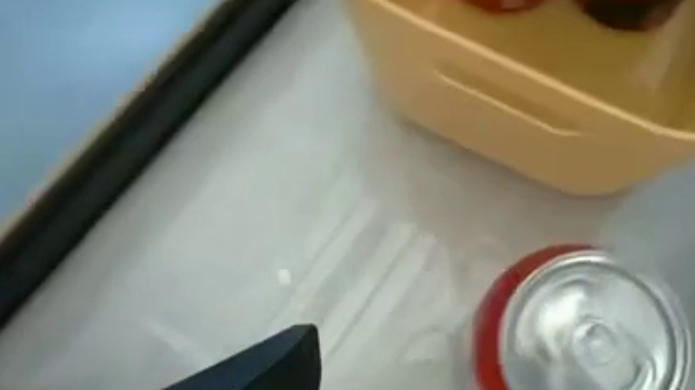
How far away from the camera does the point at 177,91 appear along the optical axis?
322 mm

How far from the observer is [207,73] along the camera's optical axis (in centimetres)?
32.4

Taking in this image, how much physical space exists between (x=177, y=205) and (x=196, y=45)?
8.1 cm

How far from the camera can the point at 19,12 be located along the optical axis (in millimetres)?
354

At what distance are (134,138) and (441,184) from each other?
15.2 cm

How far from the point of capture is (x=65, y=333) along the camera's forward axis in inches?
11.73

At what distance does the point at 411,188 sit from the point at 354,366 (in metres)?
0.09

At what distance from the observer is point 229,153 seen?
319 millimetres

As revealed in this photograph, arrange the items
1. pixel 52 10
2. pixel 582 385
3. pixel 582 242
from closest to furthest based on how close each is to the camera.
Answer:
pixel 582 385 < pixel 582 242 < pixel 52 10

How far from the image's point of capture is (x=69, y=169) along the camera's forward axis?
31.0 centimetres

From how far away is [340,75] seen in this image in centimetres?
32.8

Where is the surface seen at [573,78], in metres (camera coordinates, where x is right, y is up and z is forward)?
(0.121, 0.062, 0.313)

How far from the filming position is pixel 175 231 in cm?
30.9

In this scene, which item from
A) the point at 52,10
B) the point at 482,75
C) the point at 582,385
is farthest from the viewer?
the point at 52,10

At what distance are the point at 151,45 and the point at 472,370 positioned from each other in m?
0.23

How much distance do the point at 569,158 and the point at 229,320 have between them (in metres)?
0.17

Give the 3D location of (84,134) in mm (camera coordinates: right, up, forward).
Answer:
(-128, 29, 326)

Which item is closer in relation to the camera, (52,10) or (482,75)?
(482,75)

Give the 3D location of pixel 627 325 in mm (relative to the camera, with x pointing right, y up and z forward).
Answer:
(77, -36, 153)

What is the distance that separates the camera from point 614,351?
0.500 feet

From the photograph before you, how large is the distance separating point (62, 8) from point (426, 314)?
9.81 inches

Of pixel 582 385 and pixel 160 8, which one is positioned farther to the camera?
pixel 160 8
